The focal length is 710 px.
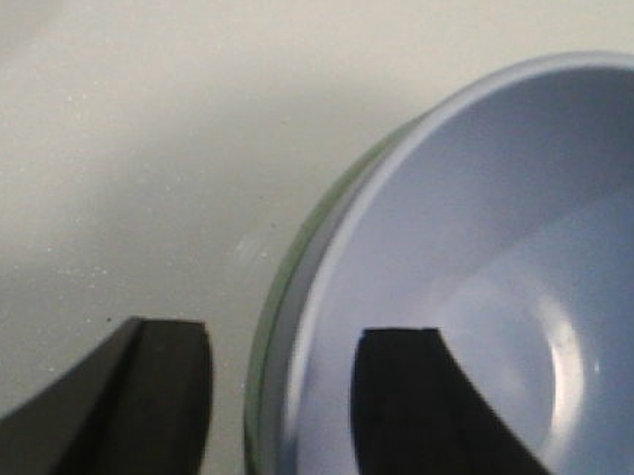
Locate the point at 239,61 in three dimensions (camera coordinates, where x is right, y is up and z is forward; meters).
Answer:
(-0.021, 0.048, 0.192)

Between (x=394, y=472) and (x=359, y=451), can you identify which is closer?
(x=394, y=472)

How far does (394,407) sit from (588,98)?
81 mm

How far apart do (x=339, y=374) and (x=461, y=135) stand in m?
0.06

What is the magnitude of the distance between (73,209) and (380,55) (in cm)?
9.4

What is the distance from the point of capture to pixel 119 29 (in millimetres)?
186

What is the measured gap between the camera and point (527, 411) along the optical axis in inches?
7.02

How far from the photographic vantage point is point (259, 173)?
0.625ft

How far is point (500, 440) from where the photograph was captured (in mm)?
89

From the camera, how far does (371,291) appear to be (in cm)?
15.5

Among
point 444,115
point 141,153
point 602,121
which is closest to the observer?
point 444,115

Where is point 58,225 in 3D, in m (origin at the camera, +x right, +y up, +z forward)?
(-0.066, 0.003, 0.180)

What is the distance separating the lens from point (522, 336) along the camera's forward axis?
7.02 inches

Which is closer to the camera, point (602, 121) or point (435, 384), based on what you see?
point (435, 384)

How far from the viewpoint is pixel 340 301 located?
14.9 centimetres

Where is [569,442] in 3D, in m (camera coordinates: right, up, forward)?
(0.062, -0.050, 0.180)

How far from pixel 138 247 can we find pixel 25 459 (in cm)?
11.3

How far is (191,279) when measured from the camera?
185 mm

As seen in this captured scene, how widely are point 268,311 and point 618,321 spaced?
86 millimetres

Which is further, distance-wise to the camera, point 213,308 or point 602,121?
point 213,308

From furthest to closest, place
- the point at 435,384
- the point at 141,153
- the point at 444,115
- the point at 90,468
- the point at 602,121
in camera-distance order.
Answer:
1. the point at 141,153
2. the point at 602,121
3. the point at 444,115
4. the point at 435,384
5. the point at 90,468

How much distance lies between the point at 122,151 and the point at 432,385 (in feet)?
0.38

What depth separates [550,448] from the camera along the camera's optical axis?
0.590 feet
